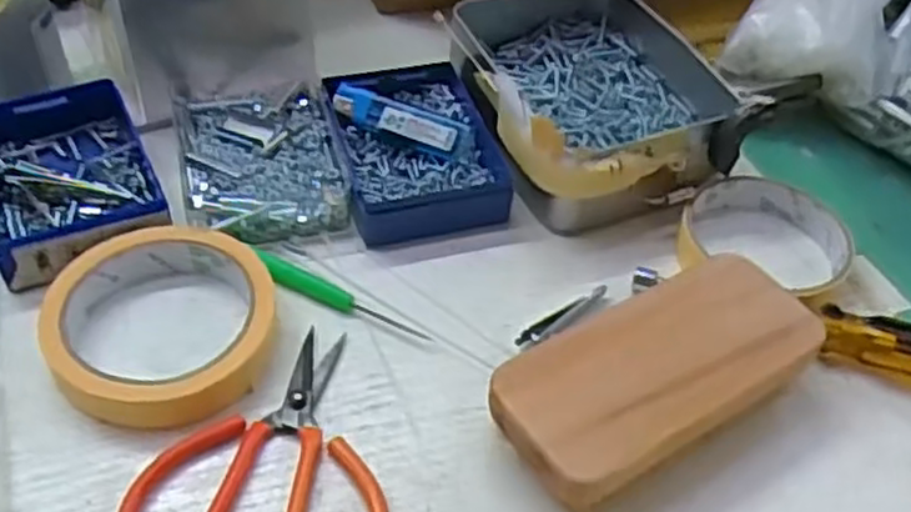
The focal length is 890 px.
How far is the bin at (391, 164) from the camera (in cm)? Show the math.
Endpoints: (406, 67), (438, 235)
Real span: about 9.1 cm
Span in the image = sqrt((438 - 406)^2 + (235 - 67)^2) = 171 px
Distance = focal length * real span / span in the image = 890 * 9.1 / 171 = 47.4 cm
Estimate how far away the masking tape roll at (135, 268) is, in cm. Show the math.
Endpoints: (37, 326), (275, 326)
Real span: about 10.2 cm
Span in the image = 275 - 37 = 238 px
Distance = focal length * real span / span in the image = 890 * 10.2 / 238 = 38.1 cm
